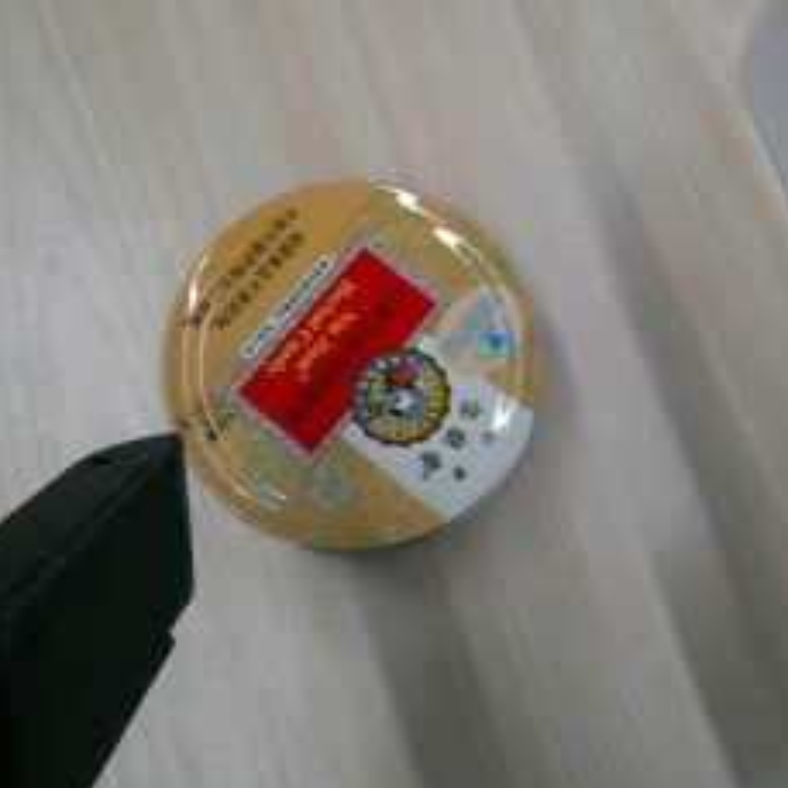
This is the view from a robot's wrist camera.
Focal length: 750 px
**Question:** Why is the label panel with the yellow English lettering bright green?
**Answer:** That panel is actually red, not green.

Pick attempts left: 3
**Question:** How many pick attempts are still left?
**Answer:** There are 3 pick attempts left.

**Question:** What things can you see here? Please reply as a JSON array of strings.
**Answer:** ["round herbal candy tin", "black gripper finger", "light wooden surface"]

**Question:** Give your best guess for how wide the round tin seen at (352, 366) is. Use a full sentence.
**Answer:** The round tin seen at (352, 366) is approximately 6.9 cm in width.

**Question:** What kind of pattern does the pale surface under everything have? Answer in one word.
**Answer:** Woodgrain

